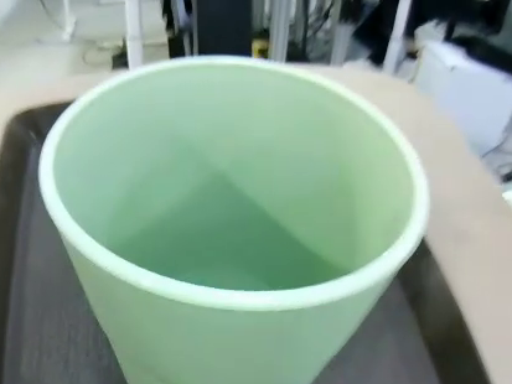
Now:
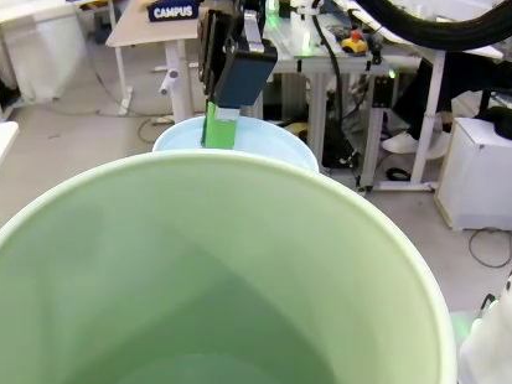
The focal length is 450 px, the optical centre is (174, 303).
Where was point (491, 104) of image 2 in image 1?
[458, 33]
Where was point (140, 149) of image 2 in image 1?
[85, 72]
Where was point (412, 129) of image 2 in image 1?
[374, 55]
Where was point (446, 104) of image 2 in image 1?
[410, 33]
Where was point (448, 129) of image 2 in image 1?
[413, 56]
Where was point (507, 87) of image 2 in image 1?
[474, 21]
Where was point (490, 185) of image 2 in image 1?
[460, 109]
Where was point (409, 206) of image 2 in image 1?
hidden
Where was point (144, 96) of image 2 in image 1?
[89, 24]
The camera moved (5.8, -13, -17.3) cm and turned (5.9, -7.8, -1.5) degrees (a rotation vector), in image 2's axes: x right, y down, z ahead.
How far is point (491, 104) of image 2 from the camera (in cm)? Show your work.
Match in image 1: (458, 33)
Lens distortion: too large to triangulate
Depth ~ 191.5 cm
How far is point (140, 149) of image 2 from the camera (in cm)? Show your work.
Match in image 1: (85, 72)
Lens distortion: too large to triangulate
Depth ~ 257.1 cm
